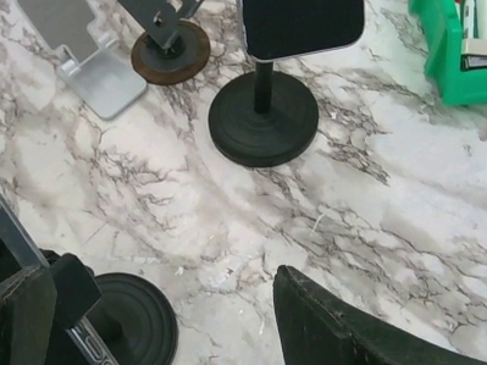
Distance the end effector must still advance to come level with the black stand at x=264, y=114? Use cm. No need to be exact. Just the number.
30

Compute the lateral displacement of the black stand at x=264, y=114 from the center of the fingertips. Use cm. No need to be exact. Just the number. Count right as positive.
9

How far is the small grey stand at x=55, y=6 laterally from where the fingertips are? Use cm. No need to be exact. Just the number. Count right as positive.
-12

